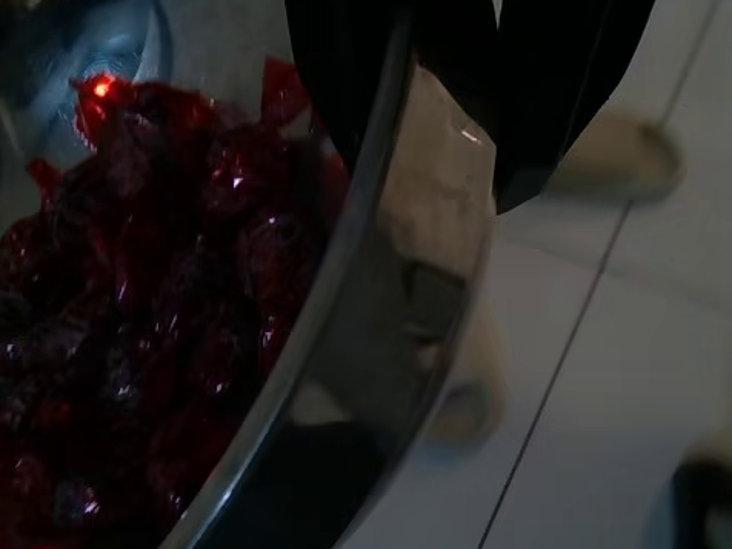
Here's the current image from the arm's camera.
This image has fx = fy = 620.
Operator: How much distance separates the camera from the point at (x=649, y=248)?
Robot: Looks like 62 centimetres.
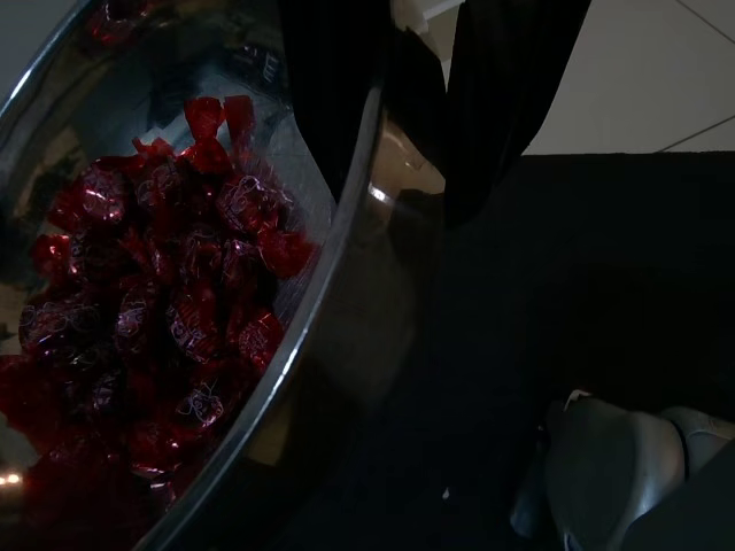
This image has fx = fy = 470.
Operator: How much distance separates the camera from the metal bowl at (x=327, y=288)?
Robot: Looks like 7 centimetres.
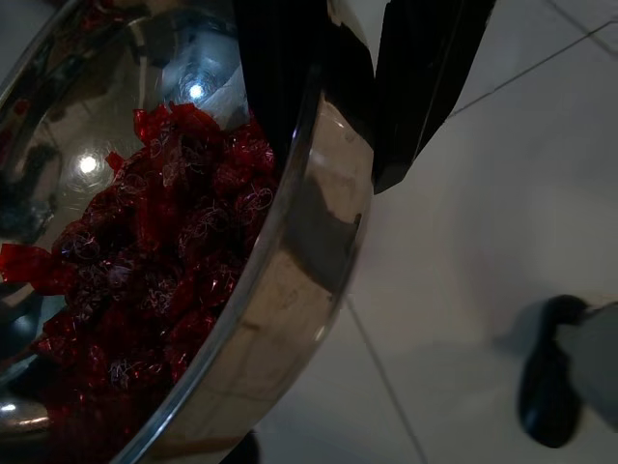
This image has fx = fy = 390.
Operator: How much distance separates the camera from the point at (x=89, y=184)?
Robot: Looks like 20 centimetres.
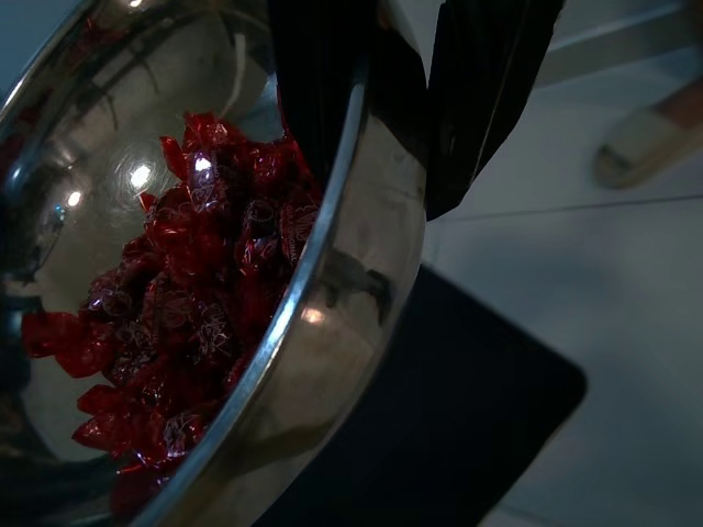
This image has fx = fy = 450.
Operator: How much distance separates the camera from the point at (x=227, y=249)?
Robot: Looks like 14 centimetres.
